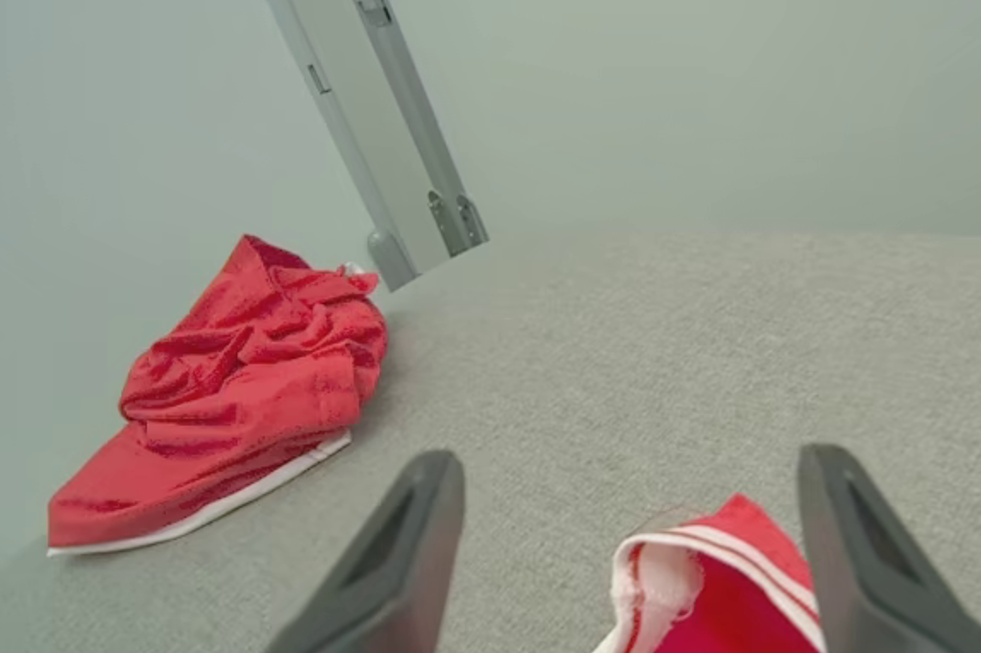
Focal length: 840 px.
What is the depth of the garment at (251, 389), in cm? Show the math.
Real size ~ 19.6 cm
Opposite edges: (112, 550), (353, 273)
Size in pixels = sqrt((353 - 112)**2 + (550 - 273)**2) = 367 px
Depth = focal length * real size / size in pixels = 840 * 19.6 / 367 = 44.9 cm
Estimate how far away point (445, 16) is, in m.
1.00
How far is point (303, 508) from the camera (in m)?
0.38
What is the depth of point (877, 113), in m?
0.72
